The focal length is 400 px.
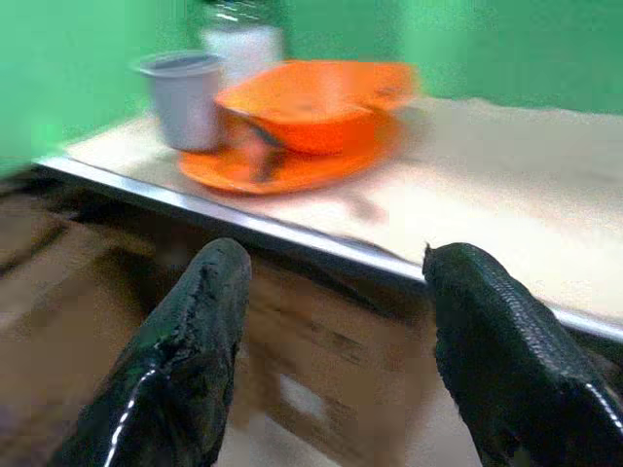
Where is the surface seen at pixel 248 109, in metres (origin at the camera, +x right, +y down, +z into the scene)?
(-0.066, -0.130, 0.425)

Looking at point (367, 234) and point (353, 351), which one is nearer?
point (367, 234)

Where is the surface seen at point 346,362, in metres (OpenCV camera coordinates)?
(0.051, 0.188, 0.564)

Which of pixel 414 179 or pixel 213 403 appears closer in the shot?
pixel 213 403

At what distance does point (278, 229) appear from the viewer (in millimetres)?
320

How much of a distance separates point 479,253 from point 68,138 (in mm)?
563

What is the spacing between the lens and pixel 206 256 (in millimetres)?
87

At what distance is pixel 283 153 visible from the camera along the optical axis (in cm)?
41.0

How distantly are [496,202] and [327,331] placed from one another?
30.7 centimetres

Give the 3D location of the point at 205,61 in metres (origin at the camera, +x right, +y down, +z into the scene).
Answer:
(-0.112, -0.181, 0.423)

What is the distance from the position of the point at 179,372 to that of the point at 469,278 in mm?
56

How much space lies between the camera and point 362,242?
0.291m

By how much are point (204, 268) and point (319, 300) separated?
17.65 inches

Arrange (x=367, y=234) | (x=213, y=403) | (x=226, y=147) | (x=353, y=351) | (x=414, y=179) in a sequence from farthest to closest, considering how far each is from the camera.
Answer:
1. (x=353, y=351)
2. (x=226, y=147)
3. (x=414, y=179)
4. (x=367, y=234)
5. (x=213, y=403)

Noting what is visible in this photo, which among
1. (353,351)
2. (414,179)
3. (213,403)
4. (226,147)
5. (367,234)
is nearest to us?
(213,403)

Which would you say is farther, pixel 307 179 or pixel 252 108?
pixel 252 108

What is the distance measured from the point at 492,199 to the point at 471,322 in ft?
0.916

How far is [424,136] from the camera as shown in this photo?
43.6 cm

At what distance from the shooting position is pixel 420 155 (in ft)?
1.309

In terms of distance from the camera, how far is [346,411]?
0.662 m

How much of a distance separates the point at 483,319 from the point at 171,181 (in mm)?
385

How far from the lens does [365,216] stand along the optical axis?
1.041 feet

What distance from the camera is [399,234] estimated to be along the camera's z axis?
11.55 inches
